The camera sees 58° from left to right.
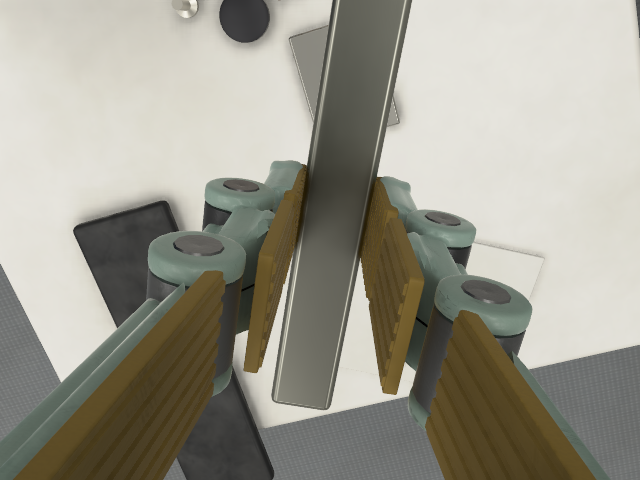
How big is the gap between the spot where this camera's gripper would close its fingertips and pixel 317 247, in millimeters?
21

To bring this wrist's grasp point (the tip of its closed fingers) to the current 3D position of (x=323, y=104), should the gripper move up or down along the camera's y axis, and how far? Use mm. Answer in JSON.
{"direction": "up", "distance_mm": 44}

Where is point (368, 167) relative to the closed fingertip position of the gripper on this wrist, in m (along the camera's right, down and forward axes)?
(0.013, -0.023, 0.008)

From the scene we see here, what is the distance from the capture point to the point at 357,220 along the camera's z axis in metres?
0.215

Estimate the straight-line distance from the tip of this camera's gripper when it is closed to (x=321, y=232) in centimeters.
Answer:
1.8

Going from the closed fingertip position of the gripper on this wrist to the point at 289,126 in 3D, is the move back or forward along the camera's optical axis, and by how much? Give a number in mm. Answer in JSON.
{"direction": "forward", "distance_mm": 501}

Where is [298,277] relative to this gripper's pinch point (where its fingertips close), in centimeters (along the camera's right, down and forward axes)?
(-1.3, 1.8, 2.4)

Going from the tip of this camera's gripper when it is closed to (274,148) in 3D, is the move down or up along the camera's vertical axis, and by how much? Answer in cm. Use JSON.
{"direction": "up", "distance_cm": 10.9}

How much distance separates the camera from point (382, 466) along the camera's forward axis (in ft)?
5.843

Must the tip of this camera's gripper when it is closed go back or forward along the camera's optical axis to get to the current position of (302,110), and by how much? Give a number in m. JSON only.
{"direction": "forward", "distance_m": 0.494}

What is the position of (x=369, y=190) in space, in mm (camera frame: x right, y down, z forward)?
(18, -18, 211)

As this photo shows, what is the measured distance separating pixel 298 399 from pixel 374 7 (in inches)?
6.14

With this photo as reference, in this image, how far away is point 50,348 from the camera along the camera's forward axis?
82.0cm

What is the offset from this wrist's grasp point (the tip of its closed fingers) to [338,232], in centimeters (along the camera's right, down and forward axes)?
(0.2, 0.0, 1.7)

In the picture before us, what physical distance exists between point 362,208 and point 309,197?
20 millimetres

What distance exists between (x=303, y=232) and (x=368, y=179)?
32mm

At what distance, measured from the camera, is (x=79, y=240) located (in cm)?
73.9

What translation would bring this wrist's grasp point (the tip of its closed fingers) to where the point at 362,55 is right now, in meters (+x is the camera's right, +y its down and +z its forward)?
(0.010, -0.059, -0.006)

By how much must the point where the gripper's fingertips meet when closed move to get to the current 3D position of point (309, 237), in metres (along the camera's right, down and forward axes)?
(-0.009, 0.002, 0.018)

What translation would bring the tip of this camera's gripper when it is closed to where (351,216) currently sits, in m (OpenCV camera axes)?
(0.007, -0.006, 0.015)
